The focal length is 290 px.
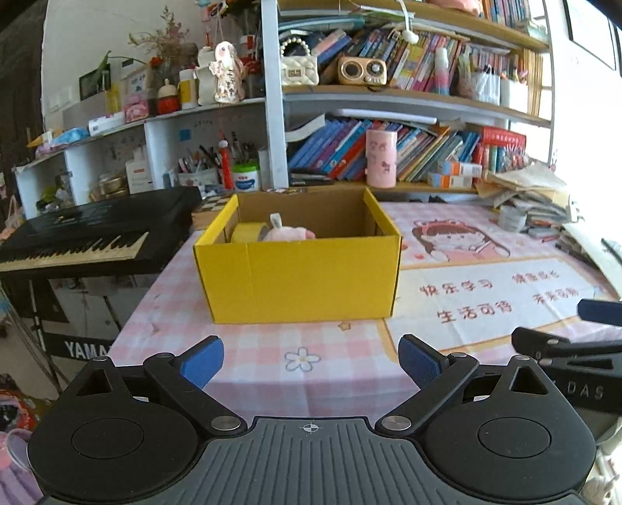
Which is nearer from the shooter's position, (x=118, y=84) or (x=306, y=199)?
(x=306, y=199)

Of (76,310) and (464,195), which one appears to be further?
(76,310)

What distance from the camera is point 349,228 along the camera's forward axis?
514 millimetres

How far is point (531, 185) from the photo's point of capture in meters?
0.607

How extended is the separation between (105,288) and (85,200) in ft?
1.186

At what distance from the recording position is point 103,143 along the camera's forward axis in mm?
894

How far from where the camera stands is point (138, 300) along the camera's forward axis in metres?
1.002

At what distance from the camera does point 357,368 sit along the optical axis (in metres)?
0.295

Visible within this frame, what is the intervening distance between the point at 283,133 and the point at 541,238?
0.719 meters

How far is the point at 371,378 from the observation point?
0.930 ft

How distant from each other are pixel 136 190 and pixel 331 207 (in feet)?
2.394

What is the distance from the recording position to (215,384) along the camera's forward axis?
11.17 inches

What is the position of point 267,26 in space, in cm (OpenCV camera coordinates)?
(-11.3, -60.5, 53.5)

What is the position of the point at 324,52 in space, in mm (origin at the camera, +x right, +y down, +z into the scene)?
(32, -590, 635)

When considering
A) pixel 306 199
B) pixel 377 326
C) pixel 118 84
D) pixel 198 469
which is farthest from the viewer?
pixel 118 84

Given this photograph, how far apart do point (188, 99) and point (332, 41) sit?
429 millimetres

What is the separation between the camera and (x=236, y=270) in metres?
0.320

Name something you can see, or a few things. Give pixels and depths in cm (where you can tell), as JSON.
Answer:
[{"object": "yellow cardboard box", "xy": [299, 272], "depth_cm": 32.2}, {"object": "pink plush toy", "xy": [292, 234]}, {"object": "pink chequered table mat", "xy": [272, 350], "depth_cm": 32.3}, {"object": "pink cup", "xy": [382, 159], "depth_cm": 72.7}, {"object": "black keyboard piano", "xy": [89, 237], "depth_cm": 61.6}, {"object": "yellow tape roll", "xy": [249, 232], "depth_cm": 42.9}]
